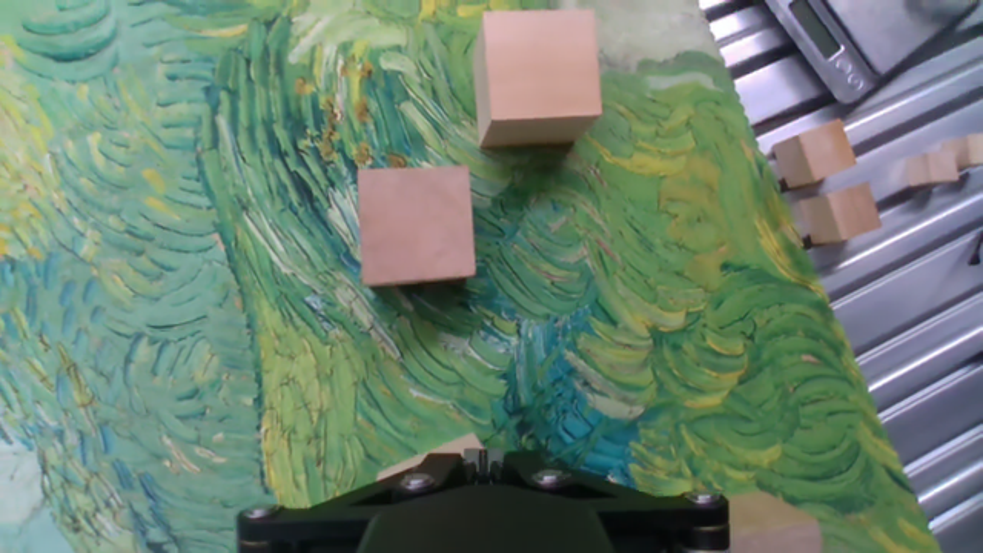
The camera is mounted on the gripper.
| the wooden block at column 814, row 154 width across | 3cm |
